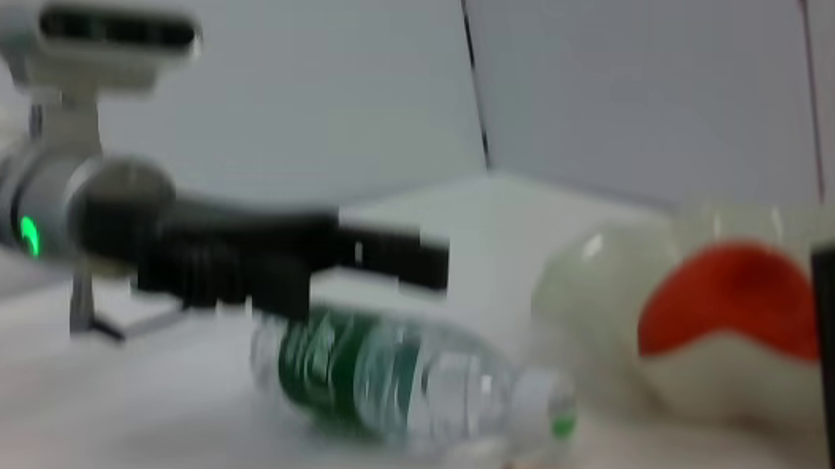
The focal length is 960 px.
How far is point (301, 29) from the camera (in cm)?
92.0
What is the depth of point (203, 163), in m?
0.907
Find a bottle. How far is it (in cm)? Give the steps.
Position in the image: (414, 382)
Edges: (401, 443), (425, 322)
Apparent span = √((425 − 401)² + (443 − 322)²) = 123 px
Real span ≈ 5.7 cm
Depth = focal length × real span / apparent span = 960 × 5.7 / 123 = 44.5 cm
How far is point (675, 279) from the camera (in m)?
0.464
